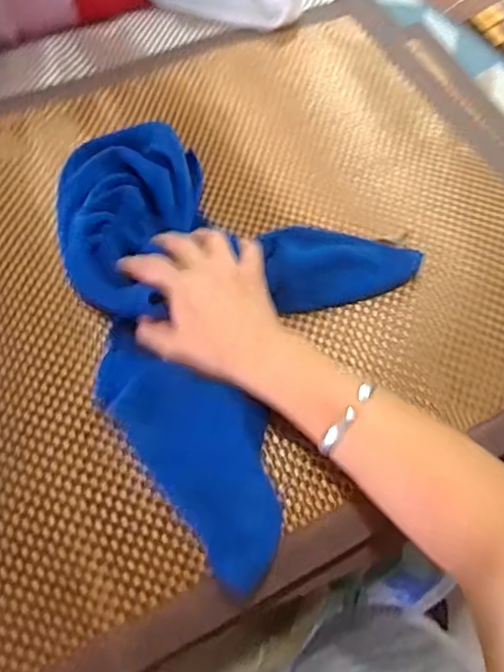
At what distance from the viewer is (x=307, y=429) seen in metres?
0.393

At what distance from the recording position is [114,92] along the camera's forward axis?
576 mm

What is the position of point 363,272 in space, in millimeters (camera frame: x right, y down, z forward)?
(93, -55, 450)

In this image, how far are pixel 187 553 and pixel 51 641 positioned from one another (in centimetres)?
9.5

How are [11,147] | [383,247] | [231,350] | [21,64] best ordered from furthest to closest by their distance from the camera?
[21,64] > [11,147] > [383,247] > [231,350]

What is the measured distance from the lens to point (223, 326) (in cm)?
39.9

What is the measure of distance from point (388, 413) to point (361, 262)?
13.2 centimetres

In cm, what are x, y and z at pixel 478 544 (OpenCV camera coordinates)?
(13.2, 11.4, 34.0)

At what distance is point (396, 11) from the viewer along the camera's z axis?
61.8 cm

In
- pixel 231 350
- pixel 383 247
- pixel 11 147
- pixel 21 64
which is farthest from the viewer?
pixel 21 64

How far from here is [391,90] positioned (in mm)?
550

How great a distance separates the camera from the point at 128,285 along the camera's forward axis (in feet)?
1.404

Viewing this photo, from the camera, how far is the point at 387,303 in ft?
1.694

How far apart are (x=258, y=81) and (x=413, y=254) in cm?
27.8

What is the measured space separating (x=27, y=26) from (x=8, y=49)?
1.46 inches

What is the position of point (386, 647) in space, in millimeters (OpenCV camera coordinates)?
(160, 341, 714)

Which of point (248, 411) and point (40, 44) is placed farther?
point (40, 44)

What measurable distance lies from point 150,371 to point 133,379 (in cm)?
1.2

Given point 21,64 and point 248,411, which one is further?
point 21,64

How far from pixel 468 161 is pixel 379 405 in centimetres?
27.5

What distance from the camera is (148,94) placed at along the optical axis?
1.882 feet

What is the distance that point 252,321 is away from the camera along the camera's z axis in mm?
397

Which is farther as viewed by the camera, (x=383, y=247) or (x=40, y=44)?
(x=40, y=44)
